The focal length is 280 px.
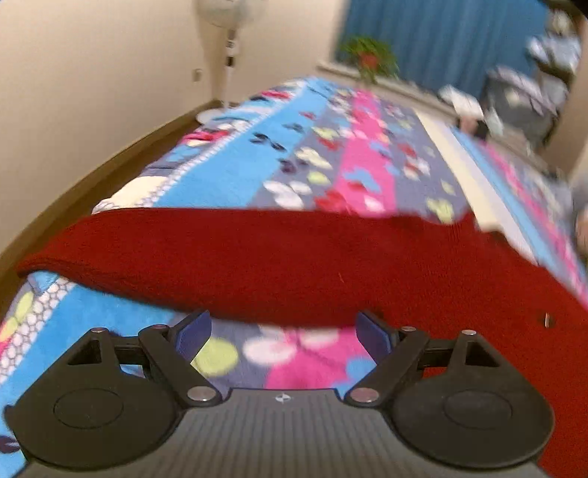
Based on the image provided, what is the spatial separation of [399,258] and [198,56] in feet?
6.017

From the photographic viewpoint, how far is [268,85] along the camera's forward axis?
5.651 ft

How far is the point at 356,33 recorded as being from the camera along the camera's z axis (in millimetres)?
1851

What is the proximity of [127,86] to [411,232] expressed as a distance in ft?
4.782

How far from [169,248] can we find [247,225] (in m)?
0.087

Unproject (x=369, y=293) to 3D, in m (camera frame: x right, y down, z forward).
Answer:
(0.074, 0.053, 0.261)

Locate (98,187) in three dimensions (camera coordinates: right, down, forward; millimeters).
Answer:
(-1005, -275, 1156)

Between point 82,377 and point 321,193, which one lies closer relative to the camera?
point 82,377

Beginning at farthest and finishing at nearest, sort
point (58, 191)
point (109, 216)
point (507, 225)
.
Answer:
point (58, 191), point (507, 225), point (109, 216)

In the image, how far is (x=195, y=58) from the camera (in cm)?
143.5

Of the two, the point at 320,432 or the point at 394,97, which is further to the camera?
the point at 394,97

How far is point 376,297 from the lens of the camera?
25.8 centimetres

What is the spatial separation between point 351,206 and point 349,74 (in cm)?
161.4

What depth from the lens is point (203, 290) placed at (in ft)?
0.739

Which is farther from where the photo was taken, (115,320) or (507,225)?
(507,225)

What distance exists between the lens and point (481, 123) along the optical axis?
1505 millimetres

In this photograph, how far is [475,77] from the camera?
1.735 meters

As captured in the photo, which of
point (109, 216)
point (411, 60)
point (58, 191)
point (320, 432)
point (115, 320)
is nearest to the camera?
point (320, 432)

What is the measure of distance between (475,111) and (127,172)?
2.278m

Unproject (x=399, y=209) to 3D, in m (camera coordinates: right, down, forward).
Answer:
(0.171, -0.048, 0.424)

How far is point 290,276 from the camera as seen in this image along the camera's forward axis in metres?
0.257

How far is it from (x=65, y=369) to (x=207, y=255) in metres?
0.205

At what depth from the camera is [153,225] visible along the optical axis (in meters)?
0.266
